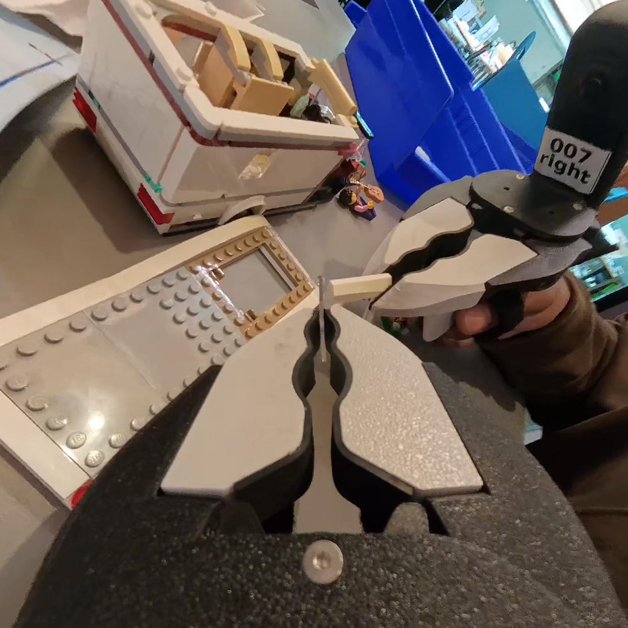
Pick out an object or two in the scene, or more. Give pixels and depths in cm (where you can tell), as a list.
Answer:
- thin clear panel (321, 321)
- table (15, 205): 13.4 cm

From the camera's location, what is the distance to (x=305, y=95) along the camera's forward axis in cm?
21.9

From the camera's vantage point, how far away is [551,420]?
13.87 inches

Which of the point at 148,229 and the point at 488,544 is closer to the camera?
the point at 488,544

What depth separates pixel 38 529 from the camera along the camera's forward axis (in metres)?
0.10

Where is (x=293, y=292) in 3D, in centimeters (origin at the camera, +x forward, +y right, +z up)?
(20.0, -1.1, 1.2)

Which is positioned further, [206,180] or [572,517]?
[206,180]

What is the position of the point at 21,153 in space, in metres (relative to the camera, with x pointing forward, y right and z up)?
(0.144, -0.117, 0.064)

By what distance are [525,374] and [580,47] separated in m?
0.26

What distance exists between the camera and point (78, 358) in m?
0.12

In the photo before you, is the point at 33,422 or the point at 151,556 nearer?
the point at 151,556

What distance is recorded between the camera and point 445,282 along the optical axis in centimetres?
16.3

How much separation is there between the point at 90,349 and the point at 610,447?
1.267ft

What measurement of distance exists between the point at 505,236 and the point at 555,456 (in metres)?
0.25

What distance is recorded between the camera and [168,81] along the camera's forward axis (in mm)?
123

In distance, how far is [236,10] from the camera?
0.31 meters

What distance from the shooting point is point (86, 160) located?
6.35 inches

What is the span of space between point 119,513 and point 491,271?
0.575ft
